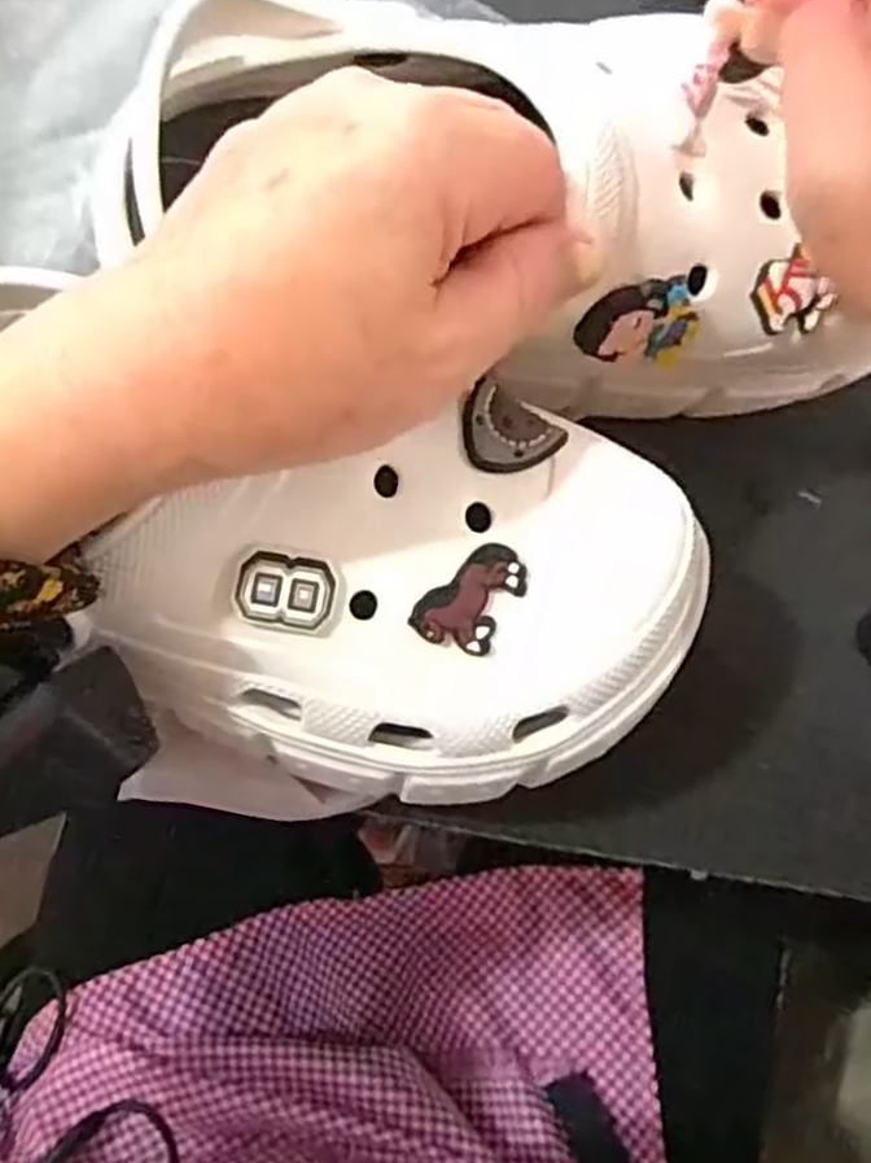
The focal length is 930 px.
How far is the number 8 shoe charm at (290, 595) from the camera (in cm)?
22.1
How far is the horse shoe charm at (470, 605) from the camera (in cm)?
22.4
